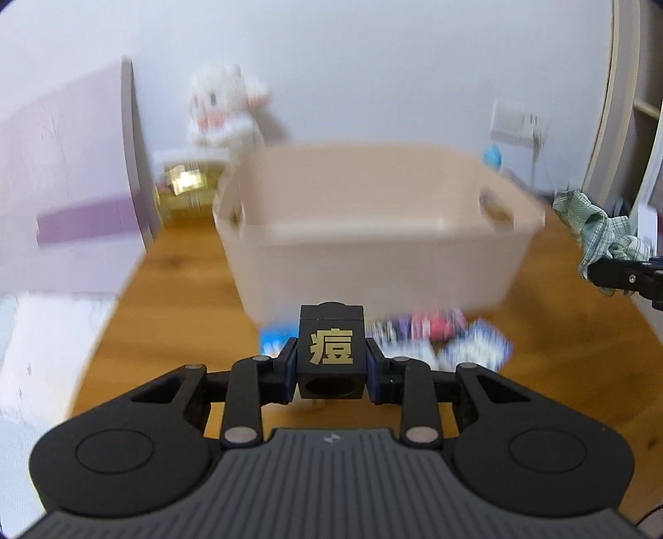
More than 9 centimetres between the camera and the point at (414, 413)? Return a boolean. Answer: False
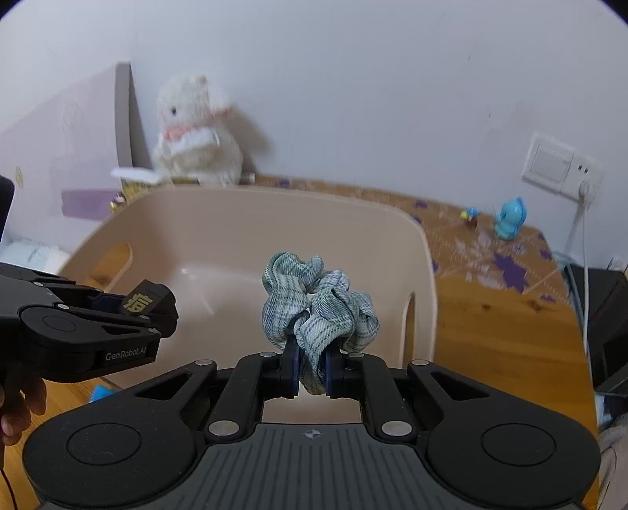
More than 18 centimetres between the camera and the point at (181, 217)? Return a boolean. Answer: True
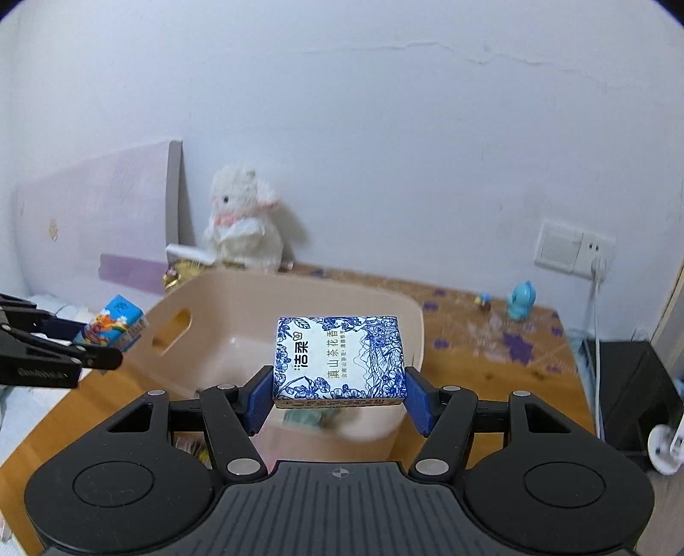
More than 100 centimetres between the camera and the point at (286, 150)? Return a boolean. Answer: False
